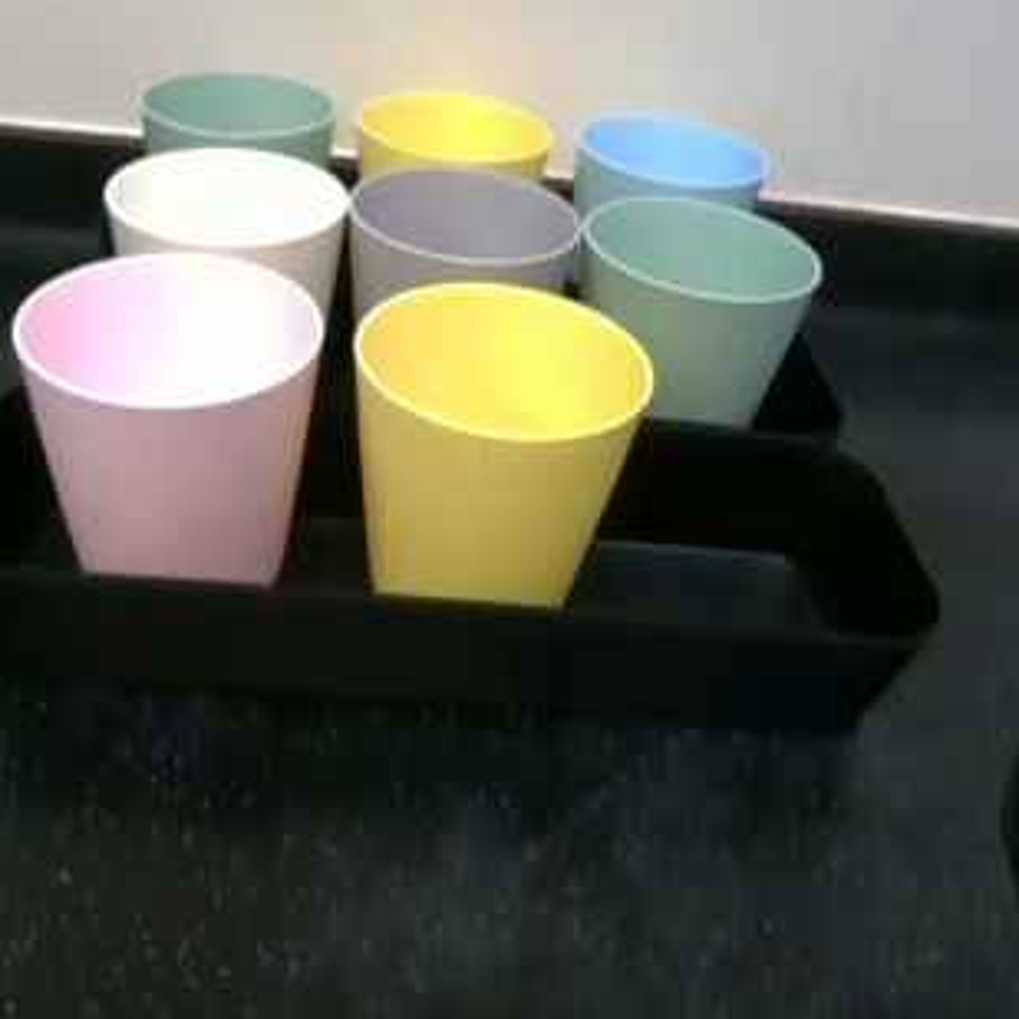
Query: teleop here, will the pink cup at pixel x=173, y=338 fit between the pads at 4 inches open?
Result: Yes.
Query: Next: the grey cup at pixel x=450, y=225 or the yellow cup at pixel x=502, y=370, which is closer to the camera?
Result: the yellow cup
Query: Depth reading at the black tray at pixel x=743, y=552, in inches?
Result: The black tray at pixel x=743, y=552 sits about 14.0 inches away.
